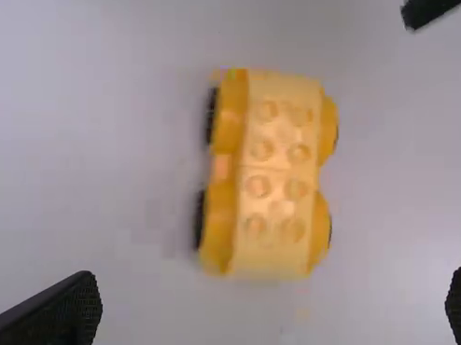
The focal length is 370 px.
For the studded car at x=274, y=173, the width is 49 mm.
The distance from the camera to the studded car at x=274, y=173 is 146 mm.
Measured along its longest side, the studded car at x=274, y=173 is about 87 mm.
